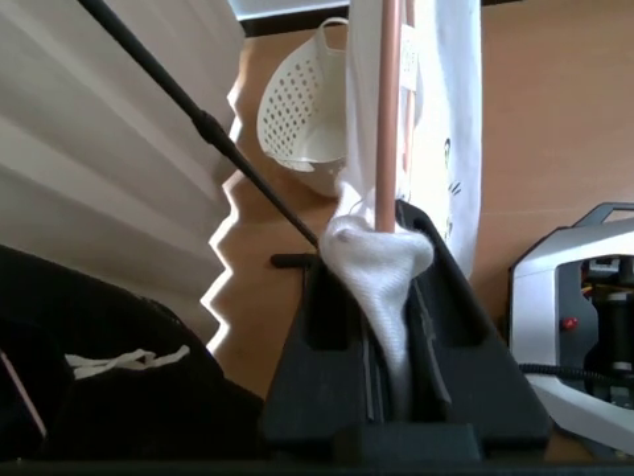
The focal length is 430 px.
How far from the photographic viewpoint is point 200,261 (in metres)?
1.380

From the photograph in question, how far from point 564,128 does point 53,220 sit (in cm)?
138.6

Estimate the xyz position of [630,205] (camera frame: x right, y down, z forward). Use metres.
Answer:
(0.770, -0.079, 0.999)

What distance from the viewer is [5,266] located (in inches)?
16.43

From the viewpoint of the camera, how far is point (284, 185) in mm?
1578

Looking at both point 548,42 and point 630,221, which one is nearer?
point 630,221

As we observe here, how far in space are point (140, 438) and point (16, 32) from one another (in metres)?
0.702

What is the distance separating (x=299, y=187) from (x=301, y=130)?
0.649ft

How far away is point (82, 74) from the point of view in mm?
885

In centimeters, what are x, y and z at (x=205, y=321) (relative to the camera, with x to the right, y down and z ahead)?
(-36.0, 27.3, 142.8)

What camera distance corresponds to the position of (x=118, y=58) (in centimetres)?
97.0

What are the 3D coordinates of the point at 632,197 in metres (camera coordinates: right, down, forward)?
(0.904, -0.116, 1.169)

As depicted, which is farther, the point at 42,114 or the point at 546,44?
the point at 546,44

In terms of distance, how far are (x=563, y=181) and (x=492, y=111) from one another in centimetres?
33.0

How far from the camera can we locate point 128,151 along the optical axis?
1033 millimetres

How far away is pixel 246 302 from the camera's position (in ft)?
4.913

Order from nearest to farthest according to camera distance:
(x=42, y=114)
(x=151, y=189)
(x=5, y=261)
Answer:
(x=5, y=261) → (x=42, y=114) → (x=151, y=189)

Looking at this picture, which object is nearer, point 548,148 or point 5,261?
point 5,261

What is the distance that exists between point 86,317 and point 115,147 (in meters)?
0.650

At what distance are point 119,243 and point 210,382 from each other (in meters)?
0.586

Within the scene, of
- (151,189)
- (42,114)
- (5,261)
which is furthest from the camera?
(151,189)

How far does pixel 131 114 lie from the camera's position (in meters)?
1.028

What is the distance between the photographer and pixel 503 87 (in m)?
1.404
